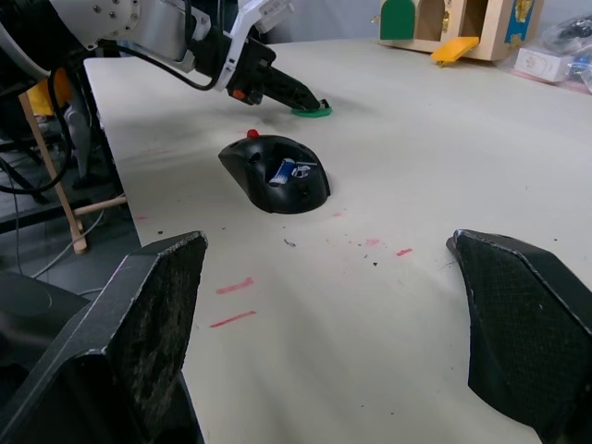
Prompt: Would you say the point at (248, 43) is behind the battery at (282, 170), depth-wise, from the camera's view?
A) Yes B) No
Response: A) Yes

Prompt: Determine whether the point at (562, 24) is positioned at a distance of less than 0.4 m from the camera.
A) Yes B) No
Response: B) No

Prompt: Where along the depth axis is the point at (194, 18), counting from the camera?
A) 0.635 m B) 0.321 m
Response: B) 0.321 m

